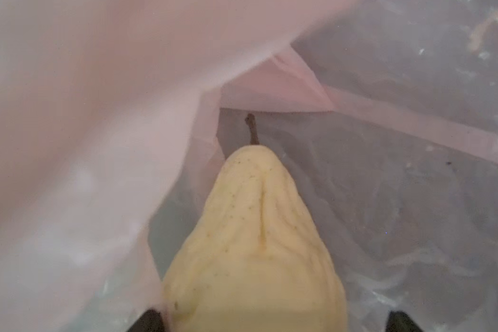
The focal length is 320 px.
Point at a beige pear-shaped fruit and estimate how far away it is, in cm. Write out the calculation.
Pixel: (261, 242)
Endpoints: (162, 283), (345, 294)
Span in the image = √((345 − 162)² + (294 − 283)²) = 183 px
True span ≈ 5.3 cm
Depth = focal length × true span ÷ span in the image = 320 × 5.3 ÷ 183 = 9.3 cm
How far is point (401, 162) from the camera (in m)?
0.13
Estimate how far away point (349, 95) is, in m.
0.13
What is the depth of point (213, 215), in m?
0.10
